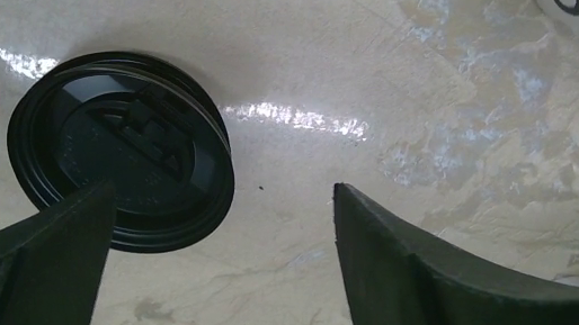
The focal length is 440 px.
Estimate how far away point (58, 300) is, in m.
0.102
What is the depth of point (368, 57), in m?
0.211
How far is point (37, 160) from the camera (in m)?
0.187
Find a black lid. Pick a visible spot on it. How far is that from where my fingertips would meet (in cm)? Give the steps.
Where the fingertips would meet: pixel (222, 192), depth: about 14.8 cm
Black lid: pixel (123, 118), depth: about 18.1 cm
Ahead = object depth - fingertip depth = 18.1 - 14.8 = 3.3 cm
Right of the fingertips: about -4.3 cm
Down from the fingertips: about -2.5 cm
Straight-line distance = sqrt(ahead^2 + right^2 + down^2) = sqrt(3.3^2 + (-4.3)^2 + (-2.5)^2) = 6.0 cm
